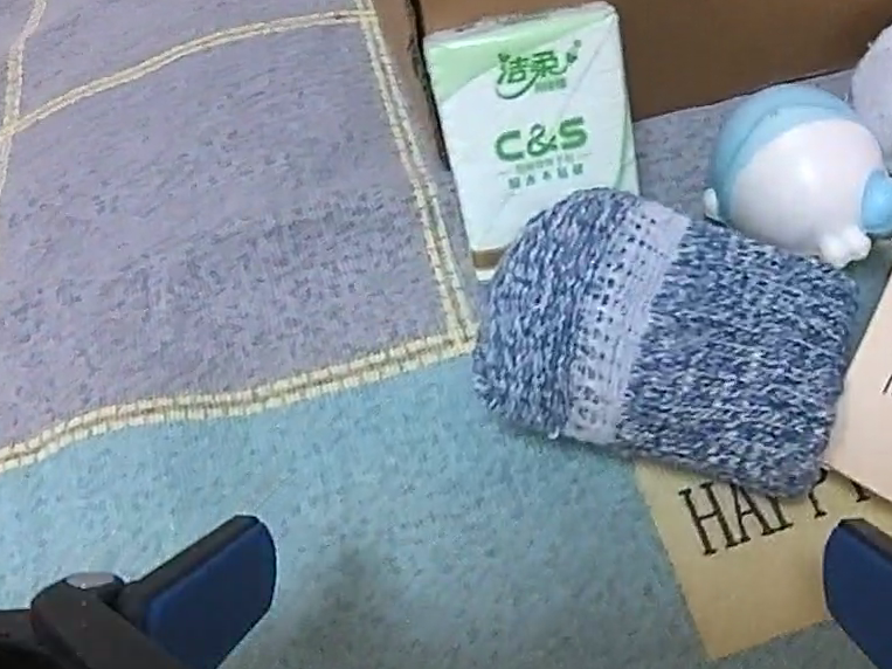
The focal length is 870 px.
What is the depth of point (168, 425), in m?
0.205
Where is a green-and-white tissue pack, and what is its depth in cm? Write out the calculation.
Location: (531, 91)
Opposite edges: (449, 158), (629, 115)
Span in pixels = sqrt((629 - 449)^2 + (158 - 115)^2) = 185 px
Real span: about 4.5 cm
Depth = focal length * real span / span in pixels = 870 * 4.5 / 185 = 21.2 cm
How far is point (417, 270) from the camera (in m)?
0.231
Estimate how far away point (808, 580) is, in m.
0.182
